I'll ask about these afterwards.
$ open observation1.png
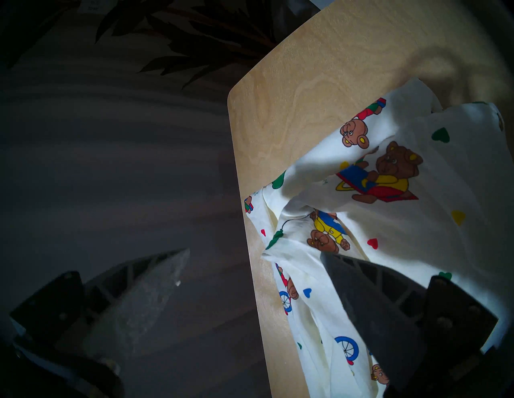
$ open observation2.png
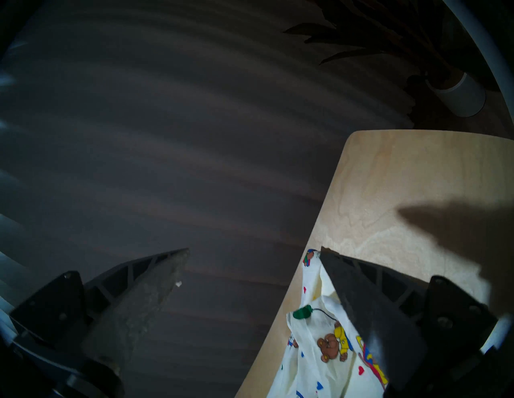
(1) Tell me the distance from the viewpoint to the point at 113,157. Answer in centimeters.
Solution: ~66.1 cm
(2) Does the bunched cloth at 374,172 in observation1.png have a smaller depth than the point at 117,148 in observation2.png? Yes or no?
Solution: yes
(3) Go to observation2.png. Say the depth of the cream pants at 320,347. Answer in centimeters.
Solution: ~17.2 cm
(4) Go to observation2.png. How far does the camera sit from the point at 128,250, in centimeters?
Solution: ~76.9 cm
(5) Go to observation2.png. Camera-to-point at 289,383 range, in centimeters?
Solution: ~23.0 cm
